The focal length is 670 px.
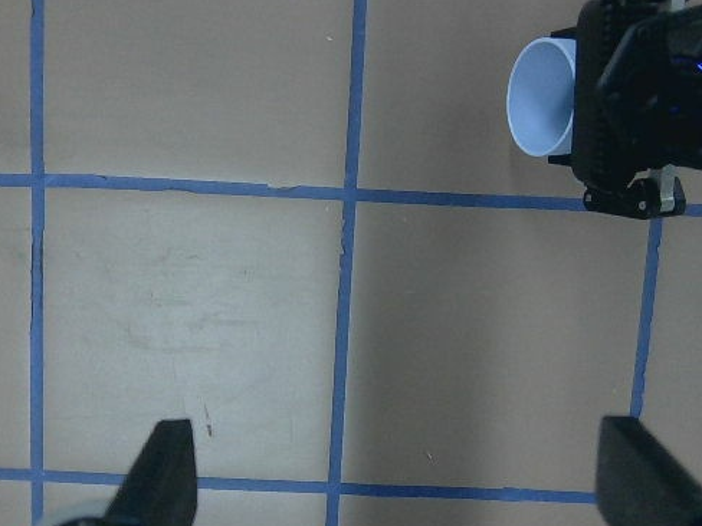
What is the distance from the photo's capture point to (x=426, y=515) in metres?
0.546

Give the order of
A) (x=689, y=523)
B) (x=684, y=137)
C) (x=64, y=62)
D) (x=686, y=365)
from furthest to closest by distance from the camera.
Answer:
(x=686, y=365) > (x=64, y=62) > (x=684, y=137) > (x=689, y=523)

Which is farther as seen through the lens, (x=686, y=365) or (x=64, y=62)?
(x=686, y=365)

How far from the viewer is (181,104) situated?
504 mm

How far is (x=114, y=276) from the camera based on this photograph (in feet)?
1.702

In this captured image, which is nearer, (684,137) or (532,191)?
(684,137)

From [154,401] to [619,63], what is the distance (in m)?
0.408

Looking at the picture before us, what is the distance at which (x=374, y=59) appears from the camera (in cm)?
50.3

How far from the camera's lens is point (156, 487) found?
0.381 feet

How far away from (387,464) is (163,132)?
314mm

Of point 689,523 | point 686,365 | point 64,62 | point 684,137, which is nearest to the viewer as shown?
point 689,523

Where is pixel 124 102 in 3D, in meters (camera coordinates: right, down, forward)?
(-0.169, -0.120, 0.503)

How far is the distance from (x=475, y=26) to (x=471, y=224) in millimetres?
147

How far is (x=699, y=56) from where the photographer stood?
28.7 cm

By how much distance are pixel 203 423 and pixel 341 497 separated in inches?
4.99

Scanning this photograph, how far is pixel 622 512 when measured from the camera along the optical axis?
0.131 meters

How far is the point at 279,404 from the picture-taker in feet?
1.749

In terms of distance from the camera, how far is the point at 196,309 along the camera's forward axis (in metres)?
0.523

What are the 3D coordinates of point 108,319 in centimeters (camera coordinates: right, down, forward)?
(-18.9, 4.4, 52.3)

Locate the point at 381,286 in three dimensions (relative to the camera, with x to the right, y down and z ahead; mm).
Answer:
(24, 18, 523)

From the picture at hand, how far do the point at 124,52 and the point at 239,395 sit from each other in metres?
0.276

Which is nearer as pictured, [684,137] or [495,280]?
[684,137]

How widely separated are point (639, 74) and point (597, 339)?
27.4cm
